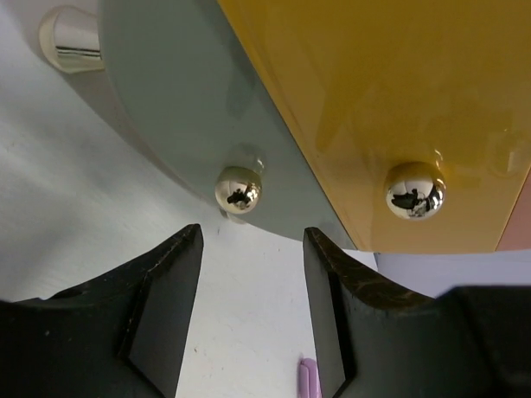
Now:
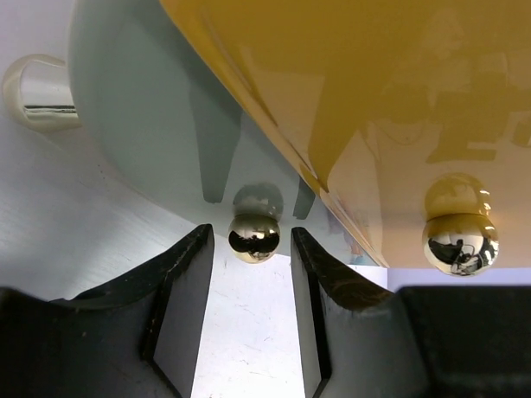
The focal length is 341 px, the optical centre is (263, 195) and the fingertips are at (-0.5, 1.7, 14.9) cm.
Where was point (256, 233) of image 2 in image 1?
[240, 185]
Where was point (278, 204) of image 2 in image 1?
[265, 160]
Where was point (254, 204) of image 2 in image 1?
[242, 158]
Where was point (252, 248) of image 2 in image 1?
[235, 199]
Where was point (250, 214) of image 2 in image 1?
[237, 167]
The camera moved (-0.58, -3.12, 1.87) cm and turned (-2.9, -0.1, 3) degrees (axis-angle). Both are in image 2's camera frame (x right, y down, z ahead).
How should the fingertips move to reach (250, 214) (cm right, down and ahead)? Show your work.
In image 1: (237, 167)
Lens distortion: small
Without the rotation = (237, 167) rotated by (2.9, 0.1, -3) degrees = (236, 151)
Parallax in y = 151 − 214 = -63 px
Pixels from centre = 151 − 195 = -44 px
Depth = (focal length × move down − pixels from centre × move ahead) ÷ parallax = (341 × (-3.12) − (-44) × 1.87) ÷ (-63) = (-1063.92 − (-82.28)) ÷ (-63) = -981.64 ÷ (-63) = 15.6 cm
Right of the camera = (x − centre x) × depth ÷ focal length = (250 − 263) × 15.6 ÷ 341 = -0.6 cm
Down from the camera = (y − centre y) × depth ÷ focal length = (214 − 195) × 15.6 ÷ 341 = 0.9 cm
From the fingertips = (right, down, depth) − fingertips = (-0.6, 0.9, 15.6) − (-0.5, 1.7, 14.9) = (-0.1, -0.8, 0.7) cm
Between the fingers? maybe
